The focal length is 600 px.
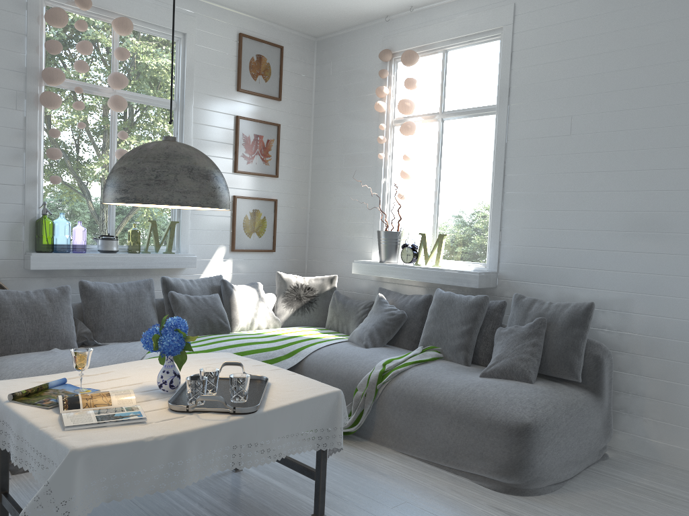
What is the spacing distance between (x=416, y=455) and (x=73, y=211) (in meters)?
3.50

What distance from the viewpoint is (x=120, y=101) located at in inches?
201

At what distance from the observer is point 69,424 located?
2264 millimetres

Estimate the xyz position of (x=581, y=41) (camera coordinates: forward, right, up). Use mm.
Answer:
(4606, 1826, 1759)

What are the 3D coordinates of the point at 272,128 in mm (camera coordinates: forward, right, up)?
(6416, -778, 1509)

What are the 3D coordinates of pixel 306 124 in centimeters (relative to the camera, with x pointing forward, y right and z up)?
(678, -43, 164)

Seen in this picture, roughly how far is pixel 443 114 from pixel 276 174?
1.94m

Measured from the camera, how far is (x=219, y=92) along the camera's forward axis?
5.96 m

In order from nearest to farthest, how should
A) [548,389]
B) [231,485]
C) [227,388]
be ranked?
[227,388] < [231,485] < [548,389]

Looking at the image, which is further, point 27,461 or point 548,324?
point 548,324

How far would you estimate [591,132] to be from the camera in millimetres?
4559

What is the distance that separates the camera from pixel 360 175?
6.30 meters

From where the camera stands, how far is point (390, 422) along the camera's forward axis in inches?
165

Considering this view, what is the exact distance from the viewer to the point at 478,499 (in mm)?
3450

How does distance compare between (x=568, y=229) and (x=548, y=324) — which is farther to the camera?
(x=568, y=229)

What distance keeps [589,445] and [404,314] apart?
179 cm

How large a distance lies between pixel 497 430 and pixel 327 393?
1243 millimetres

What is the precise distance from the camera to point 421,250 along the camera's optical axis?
5.61 metres

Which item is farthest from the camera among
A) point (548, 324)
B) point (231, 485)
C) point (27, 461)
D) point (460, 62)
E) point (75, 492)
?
point (460, 62)

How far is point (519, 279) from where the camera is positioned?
5.00 m

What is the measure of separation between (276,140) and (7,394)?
434 cm

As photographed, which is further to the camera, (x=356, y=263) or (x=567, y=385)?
(x=356, y=263)

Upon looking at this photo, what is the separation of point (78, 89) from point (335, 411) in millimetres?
3627
